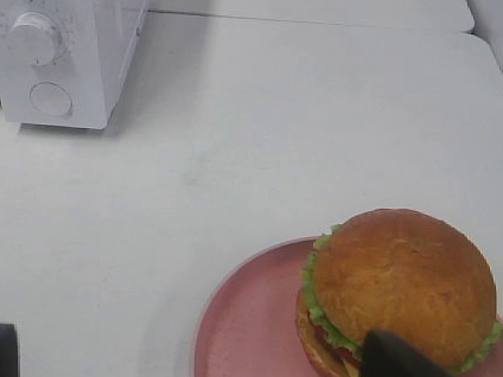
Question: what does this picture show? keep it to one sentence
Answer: a burger with lettuce sits on a pink plate on a white table, with dark gripper fingers at the bottom edge and part of a pale grey appliance with knobs at the top left.

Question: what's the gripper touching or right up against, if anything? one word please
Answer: burger

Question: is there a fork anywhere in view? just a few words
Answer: no, no fork visible

Question: Looking down from my wrist, is the burger at pixel (399, 301) off to my left? Return a boolean.
Answer: False

Question: Question for the scene: gripper goes 0.4 meters ahead in its facing direction — is the burger at pixel (399, 301) still beyond it? Return a boolean.
Answer: False

